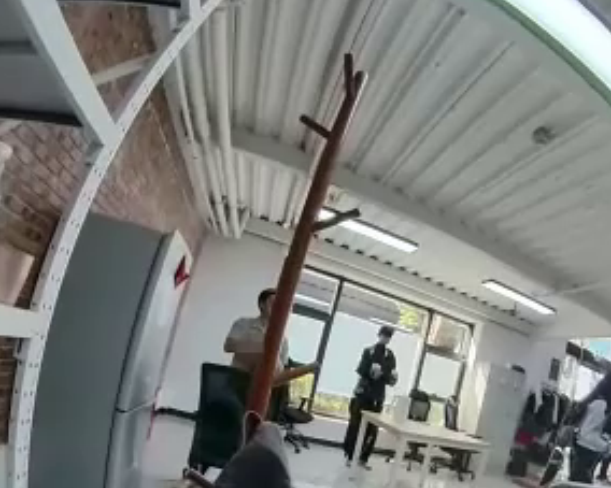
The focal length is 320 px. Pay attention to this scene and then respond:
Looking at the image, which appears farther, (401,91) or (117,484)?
(401,91)

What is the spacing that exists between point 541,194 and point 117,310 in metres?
2.995

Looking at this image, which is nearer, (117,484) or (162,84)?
(117,484)

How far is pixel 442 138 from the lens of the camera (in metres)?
2.364

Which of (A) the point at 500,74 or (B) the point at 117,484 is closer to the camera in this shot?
(B) the point at 117,484

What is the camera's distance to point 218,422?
1.593 meters

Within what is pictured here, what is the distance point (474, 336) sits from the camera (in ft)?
13.538

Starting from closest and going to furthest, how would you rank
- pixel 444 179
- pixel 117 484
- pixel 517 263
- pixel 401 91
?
pixel 117 484
pixel 401 91
pixel 444 179
pixel 517 263

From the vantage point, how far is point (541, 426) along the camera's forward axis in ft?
11.357

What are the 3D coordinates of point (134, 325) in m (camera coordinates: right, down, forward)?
(-0.756, 0.313, 1.373)

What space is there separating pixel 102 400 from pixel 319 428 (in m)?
3.103

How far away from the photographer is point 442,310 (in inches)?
164.52

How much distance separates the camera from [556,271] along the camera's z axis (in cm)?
320.0

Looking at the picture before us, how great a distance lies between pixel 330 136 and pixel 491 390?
4.581 m

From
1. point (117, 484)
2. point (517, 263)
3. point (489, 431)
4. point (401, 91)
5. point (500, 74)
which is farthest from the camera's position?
point (489, 431)

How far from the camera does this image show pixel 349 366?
398.3cm

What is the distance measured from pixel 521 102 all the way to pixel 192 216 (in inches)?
132.57

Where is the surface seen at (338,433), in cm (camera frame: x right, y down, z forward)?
(34.7, 236.2, 362.3)

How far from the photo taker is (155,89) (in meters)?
2.151

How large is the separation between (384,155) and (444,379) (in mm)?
3038

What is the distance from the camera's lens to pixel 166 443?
2607mm

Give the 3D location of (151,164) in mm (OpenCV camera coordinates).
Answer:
(-1126, -618, 2484)

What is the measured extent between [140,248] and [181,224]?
2.182 meters
